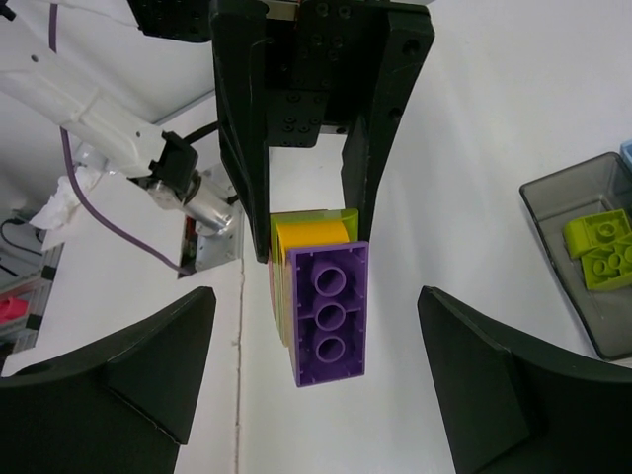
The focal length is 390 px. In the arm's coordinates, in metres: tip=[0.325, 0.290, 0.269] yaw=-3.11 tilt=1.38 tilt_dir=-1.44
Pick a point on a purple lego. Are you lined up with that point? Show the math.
Purple lego: at (330, 274)
Spot straight below the gripper: (323, 303)
Gap right in the image: about 0.003 m
Gap up in the image: about 0.011 m
Image right, in the arm's axes = (cos(yaw), sin(yaw)) = (cos(-3.11), sin(-3.11)) = (-1.000, -0.032)
Image up, in the arm's axes = (-sin(yaw), cos(yaw)) = (0.032, -1.000)
Move = gap right * image right + gap up * image up = 0.003 * (-1.000, -0.032) + 0.011 * (0.032, -1.000) = (-0.003, -0.011) m
Goal = tip + move = (0.325, 0.290) + (-0.003, -0.011) = (0.322, 0.279) m
Length of the move = sqrt((-0.003)^2 + (-0.011)^2) = 0.011 m
Lined up (within 0.02 m)? 0.011 < 0.02, so yes
